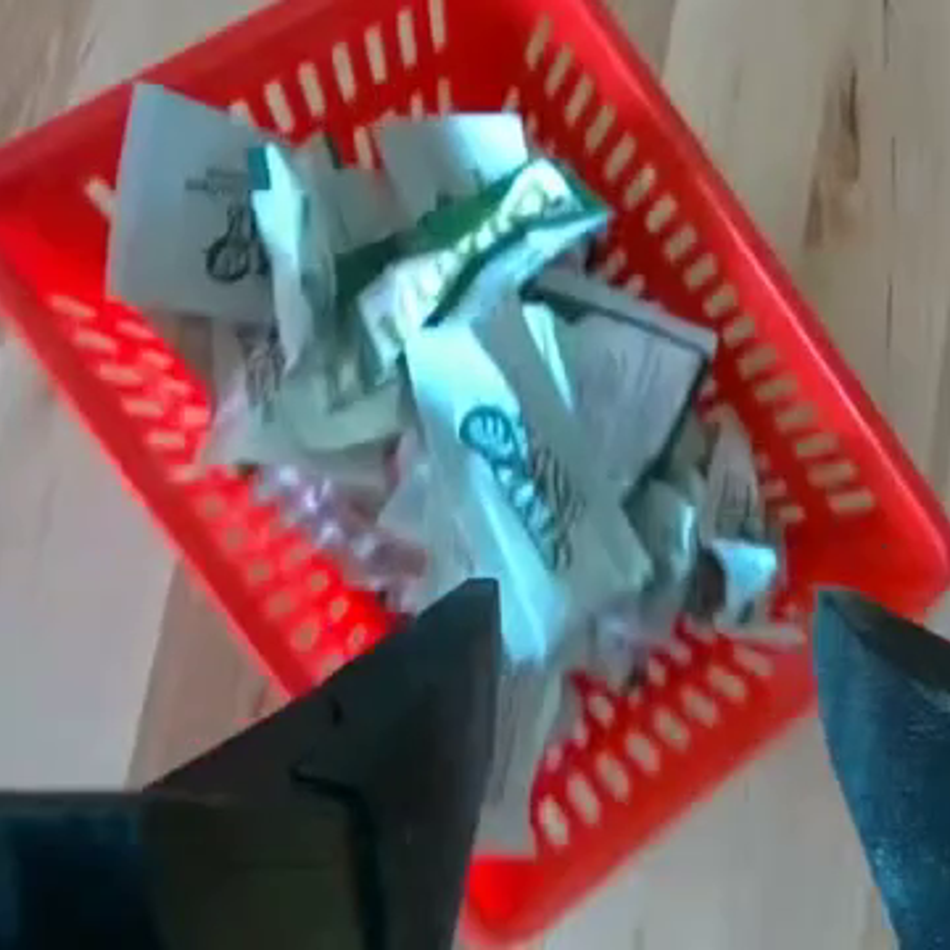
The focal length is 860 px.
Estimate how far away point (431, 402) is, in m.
0.16
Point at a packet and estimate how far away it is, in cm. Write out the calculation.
Location: (183, 262)
Edge pixels: (185, 313), (212, 109)
Apparent span = sqrt((212 - 185)**2 + (313 - 109)**2) = 206 px
Real span ~ 3.7 cm
Depth = focal length * real span / apparent span = 860 * 3.7 / 206 = 15.4 cm
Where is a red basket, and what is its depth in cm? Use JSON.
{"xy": [325, 64], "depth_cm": 15.7}
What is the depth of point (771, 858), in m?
0.21
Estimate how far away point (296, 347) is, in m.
0.16
